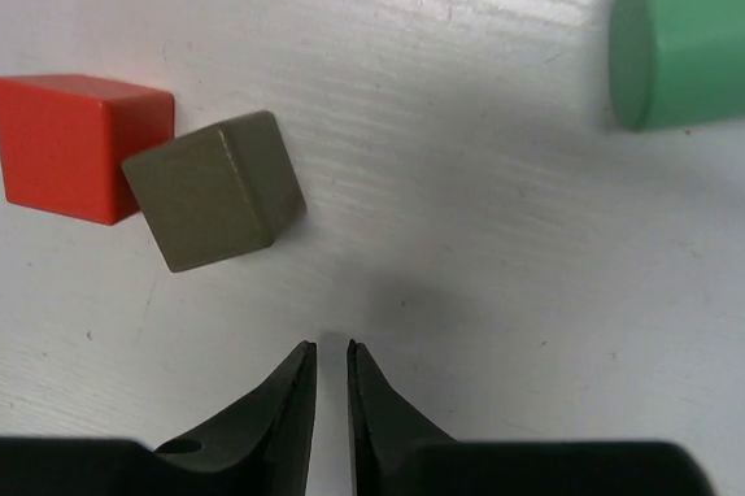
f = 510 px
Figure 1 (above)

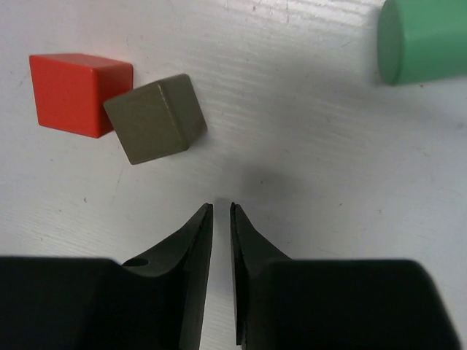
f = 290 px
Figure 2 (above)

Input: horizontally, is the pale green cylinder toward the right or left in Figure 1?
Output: right
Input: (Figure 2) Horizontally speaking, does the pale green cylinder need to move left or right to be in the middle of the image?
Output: left
